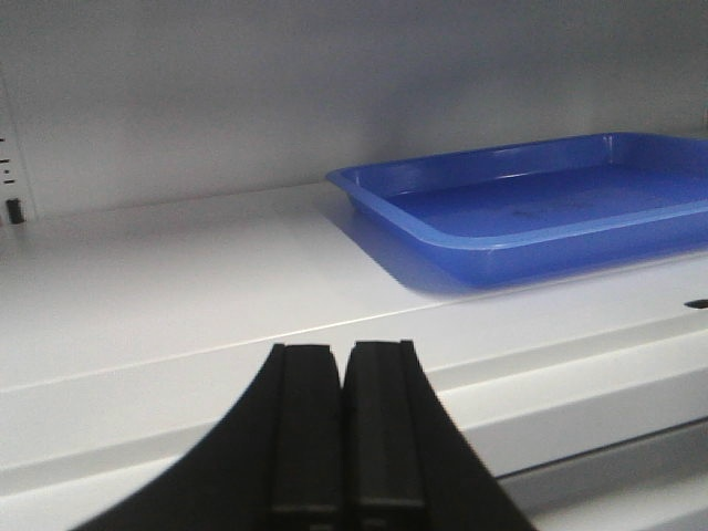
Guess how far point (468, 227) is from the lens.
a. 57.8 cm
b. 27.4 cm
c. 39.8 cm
c. 39.8 cm

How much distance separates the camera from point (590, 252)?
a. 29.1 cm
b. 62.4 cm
a. 29.1 cm

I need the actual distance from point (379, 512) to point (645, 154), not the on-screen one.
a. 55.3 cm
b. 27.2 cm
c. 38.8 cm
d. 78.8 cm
a. 55.3 cm

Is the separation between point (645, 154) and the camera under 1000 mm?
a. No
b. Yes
b. Yes

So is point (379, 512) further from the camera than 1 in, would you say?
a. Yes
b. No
a. Yes

